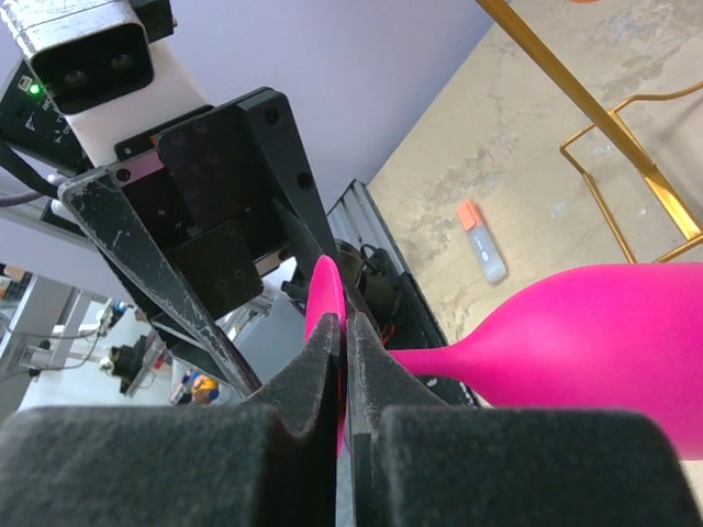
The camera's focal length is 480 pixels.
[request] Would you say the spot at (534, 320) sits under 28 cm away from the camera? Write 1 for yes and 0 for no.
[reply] 1
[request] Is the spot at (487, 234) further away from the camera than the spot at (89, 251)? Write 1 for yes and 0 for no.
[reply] 0
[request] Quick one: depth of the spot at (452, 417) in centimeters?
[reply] approximately 3.4 cm
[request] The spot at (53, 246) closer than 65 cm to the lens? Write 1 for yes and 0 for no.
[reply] 0
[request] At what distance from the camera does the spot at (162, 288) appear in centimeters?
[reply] approximately 19.5 cm
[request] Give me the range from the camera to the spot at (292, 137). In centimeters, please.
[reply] approximately 22.2 cm
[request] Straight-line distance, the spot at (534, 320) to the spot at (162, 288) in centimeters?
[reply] approximately 14.5 cm
